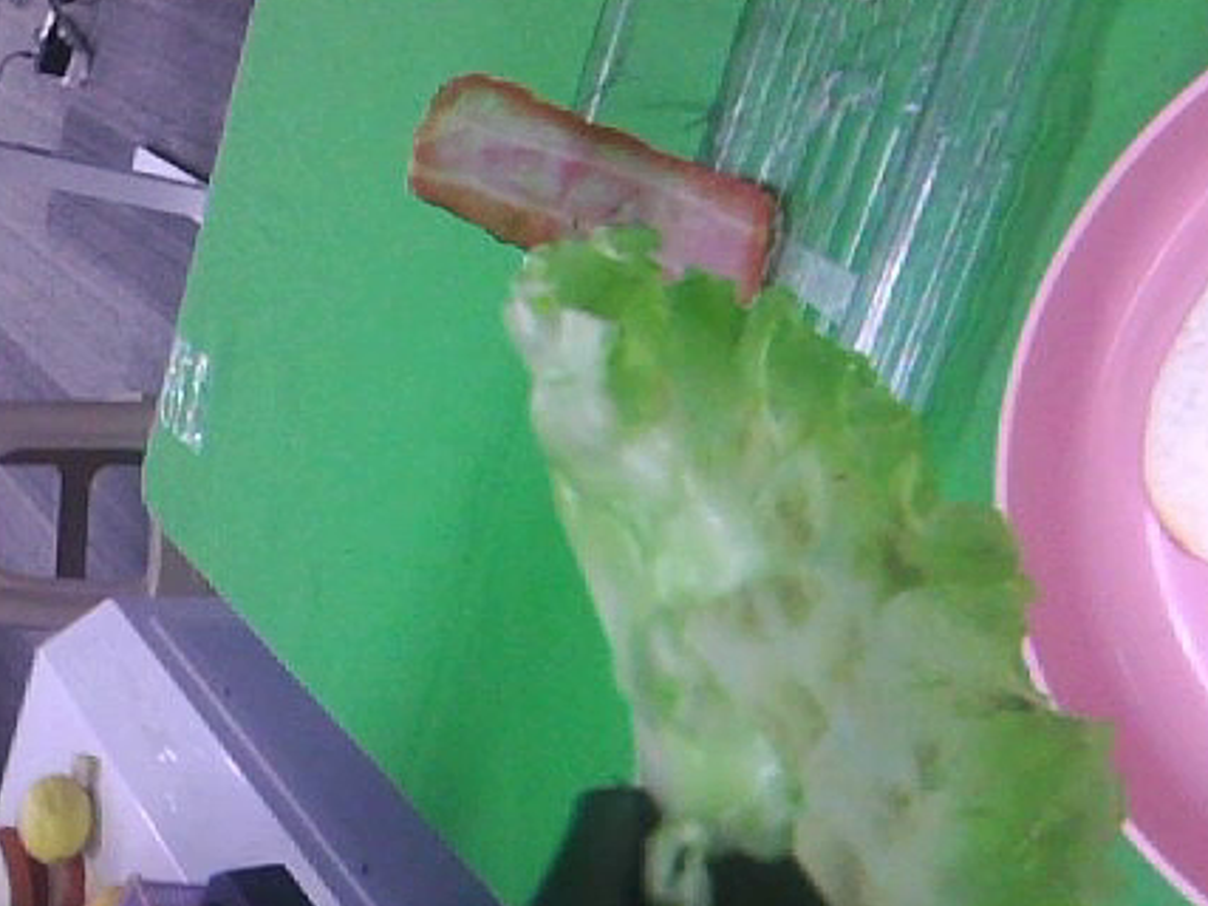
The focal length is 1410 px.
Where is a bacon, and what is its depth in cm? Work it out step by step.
Position in the image: (510, 159)
Opposite edges: (423, 127), (766, 267)
Span in the image = √((766 - 423)² + (267 - 127)²) = 370 px
Actual span ≈ 11.1 cm
Depth = focal length × actual span / span in the image = 1410 × 11.1 / 370 = 42.3 cm
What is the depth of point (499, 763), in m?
0.524
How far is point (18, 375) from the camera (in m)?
2.777
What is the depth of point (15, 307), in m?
2.809
